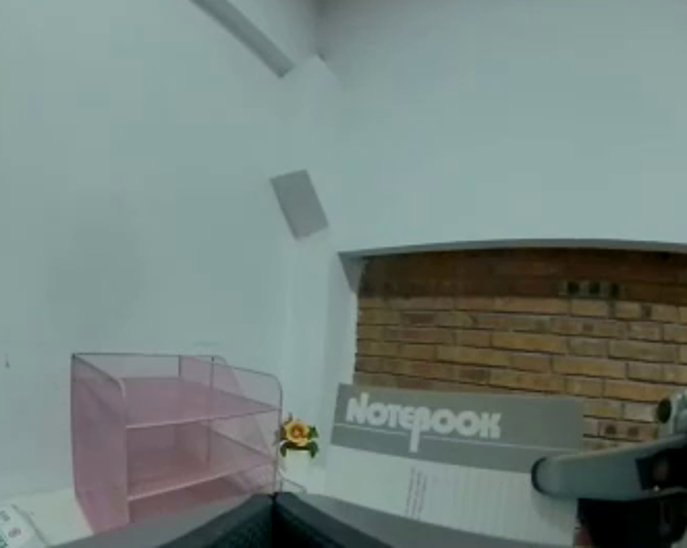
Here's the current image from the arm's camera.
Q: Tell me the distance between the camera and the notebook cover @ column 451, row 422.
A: 8.8 inches
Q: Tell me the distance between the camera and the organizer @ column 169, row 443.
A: 19.7 inches
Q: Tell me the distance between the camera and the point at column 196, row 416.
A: 12.3 inches
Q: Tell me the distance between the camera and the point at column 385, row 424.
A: 9.5 inches
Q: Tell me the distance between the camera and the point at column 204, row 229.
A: 29.7 inches
